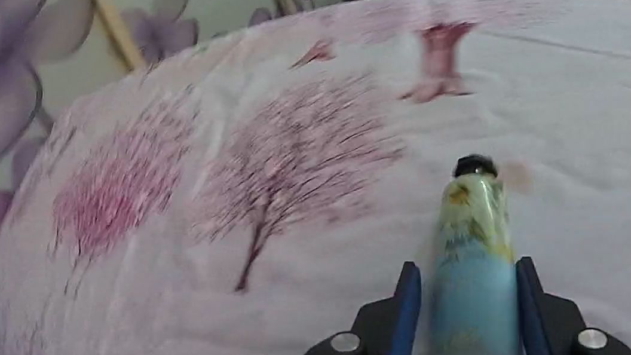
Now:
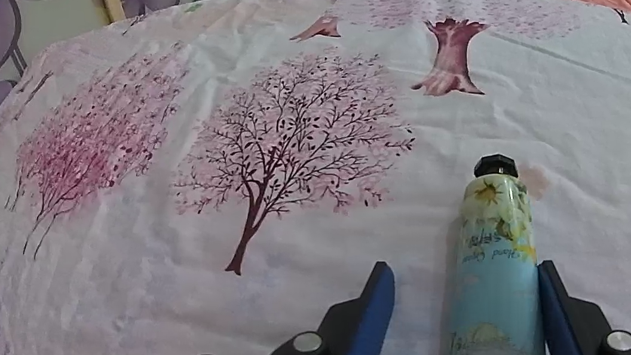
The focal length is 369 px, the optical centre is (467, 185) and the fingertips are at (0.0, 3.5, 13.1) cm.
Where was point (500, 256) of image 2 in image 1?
[473, 258]
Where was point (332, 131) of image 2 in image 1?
[326, 151]
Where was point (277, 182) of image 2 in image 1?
[277, 206]
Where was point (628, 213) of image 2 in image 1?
[624, 198]
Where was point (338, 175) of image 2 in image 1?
[331, 193]
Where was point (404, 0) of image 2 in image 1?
[395, 12]
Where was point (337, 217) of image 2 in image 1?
[330, 233]
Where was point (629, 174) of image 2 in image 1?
[626, 156]
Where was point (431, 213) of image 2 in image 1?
[416, 219]
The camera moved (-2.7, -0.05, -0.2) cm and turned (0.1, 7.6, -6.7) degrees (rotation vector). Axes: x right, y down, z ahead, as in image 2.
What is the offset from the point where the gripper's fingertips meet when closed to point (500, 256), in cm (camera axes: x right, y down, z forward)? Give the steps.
Same point in image 1: (473, 258)
Lens distortion: small
With the camera's turn undone = (473, 258) rotated by (-0.1, -7.6, 6.7) degrees = (415, 257)
Parallax in x = 415 - 500 = -85 px
Pixels from centre = 415 - 467 = -52 px
Depth = (focal length × move right - pixels from centre × move ahead) / parallax = (369 × (-2.7) - (-52) × (-0.2)) / (-85) = (-996.3 - 10.4) / (-85) = -1006.7 / (-85) = 11.8 cm
Right of the camera = (x - centre x) × depth / focal length = (500 - 467) × 11.8 / 369 = 1.1 cm
Down from the camera = (y - centre y) × depth / focal length = (256 - 185) × 11.8 / 369 = 2.3 cm
Offset = (right, down, depth) - fingertips = (1.1, 2.3, 11.8) - (0.0, 3.5, 13.1) = (1.1, -1.2, -1.3) cm
Between the fingers? maybe
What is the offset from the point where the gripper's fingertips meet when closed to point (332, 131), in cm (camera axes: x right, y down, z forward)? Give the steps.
Same point in image 1: (326, 151)
Lens distortion: small
With the camera's turn undone = (326, 151) rotated by (-0.1, -7.6, 6.7) degrees = (272, 129)
Parallax in x = 272 - 332 = -60 px
Pixels from centre = 272 - 467 = -195 px
Depth = (focal length × move right - pixels from centre × move ahead) / parallax = (369 × (-2.7) - (-195) × (-0.2)) / (-60) = (-996.3 - 39) / (-60) = -1035.3 / (-60) = 17.3 cm
Right of the camera ≈ -6.7 cm
Down from the camera ≈ -2.7 cm
Offset = (right, down, depth) - fingertips = (-6.7, -2.7, 17.3) - (0.0, 3.5, 13.1) = (-6.7, -6.2, 4.2) cm
Between the fingers? no
